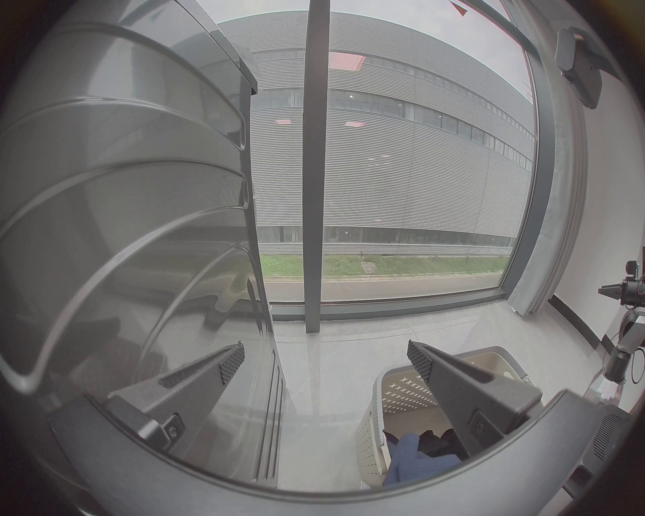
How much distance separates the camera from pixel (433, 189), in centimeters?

68.1 centimeters.

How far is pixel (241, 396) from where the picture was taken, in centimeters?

18.4 centimeters.

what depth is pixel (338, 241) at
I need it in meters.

0.764 meters.

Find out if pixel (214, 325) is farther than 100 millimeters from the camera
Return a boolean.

True

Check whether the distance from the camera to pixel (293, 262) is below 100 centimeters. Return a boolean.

True

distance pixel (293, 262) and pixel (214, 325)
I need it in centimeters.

61.4 centimeters.

